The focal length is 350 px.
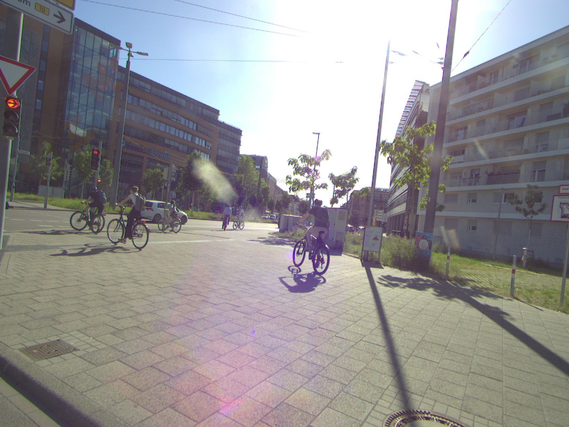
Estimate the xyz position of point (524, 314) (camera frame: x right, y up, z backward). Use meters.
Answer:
(4.51, -1.82, -6.43)

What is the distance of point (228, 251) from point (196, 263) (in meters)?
3.28

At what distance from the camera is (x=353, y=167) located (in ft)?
103

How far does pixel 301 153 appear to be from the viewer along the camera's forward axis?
78.3ft

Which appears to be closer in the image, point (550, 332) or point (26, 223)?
point (550, 332)

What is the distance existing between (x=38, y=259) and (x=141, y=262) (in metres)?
1.91

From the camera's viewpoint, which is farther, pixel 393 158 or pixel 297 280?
pixel 393 158

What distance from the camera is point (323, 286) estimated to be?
719 centimetres

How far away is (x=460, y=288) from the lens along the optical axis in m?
8.69

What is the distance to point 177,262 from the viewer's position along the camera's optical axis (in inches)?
333

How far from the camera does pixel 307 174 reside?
23527mm

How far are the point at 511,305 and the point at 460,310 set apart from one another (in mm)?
1774

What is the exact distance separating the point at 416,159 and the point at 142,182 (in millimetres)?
62043

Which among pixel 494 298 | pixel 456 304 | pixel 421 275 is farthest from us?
pixel 421 275

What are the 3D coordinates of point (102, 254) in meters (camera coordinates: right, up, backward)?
(-4.37, -0.95, -8.51)

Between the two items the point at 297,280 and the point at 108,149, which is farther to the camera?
the point at 108,149

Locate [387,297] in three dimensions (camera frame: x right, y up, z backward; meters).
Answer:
(1.98, -1.55, -6.66)

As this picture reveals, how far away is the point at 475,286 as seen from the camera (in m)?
9.15

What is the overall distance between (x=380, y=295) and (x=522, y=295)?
4.37 meters

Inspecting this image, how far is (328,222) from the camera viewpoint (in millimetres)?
8469

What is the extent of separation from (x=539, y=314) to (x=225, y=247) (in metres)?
9.38

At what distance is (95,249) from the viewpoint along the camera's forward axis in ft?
29.9

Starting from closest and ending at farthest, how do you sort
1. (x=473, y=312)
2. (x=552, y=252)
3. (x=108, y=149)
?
(x=473, y=312), (x=552, y=252), (x=108, y=149)
